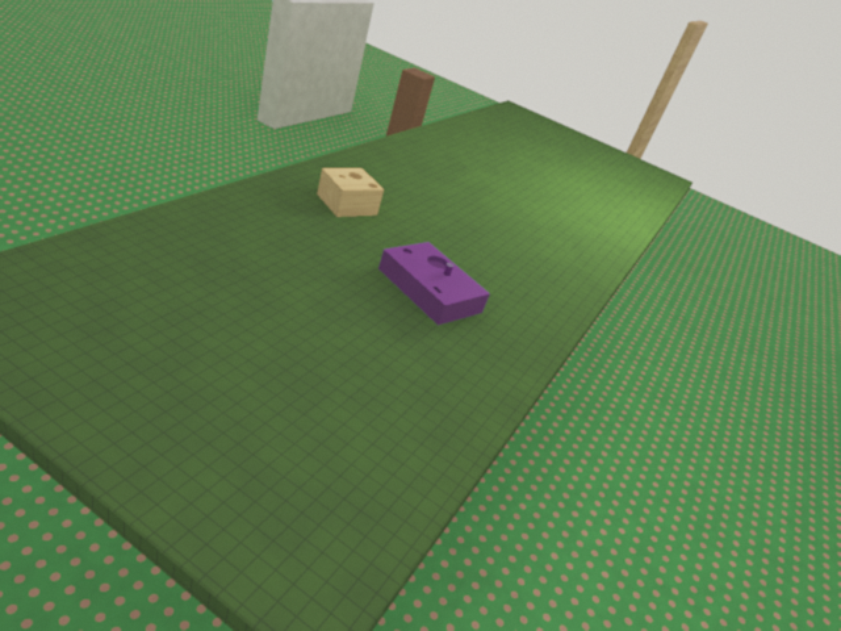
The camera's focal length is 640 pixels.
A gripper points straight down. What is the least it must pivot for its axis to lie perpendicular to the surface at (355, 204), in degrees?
90
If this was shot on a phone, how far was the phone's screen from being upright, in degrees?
34
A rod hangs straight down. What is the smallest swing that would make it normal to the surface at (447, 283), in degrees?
0
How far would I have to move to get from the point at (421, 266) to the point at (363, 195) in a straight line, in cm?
22.7
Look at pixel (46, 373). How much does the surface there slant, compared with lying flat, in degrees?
0
